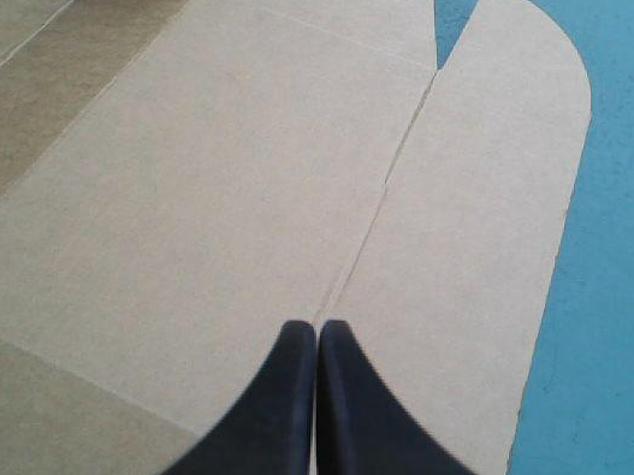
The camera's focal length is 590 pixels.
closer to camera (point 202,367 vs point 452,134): point 202,367
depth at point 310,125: 37 cm
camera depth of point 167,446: 26 cm
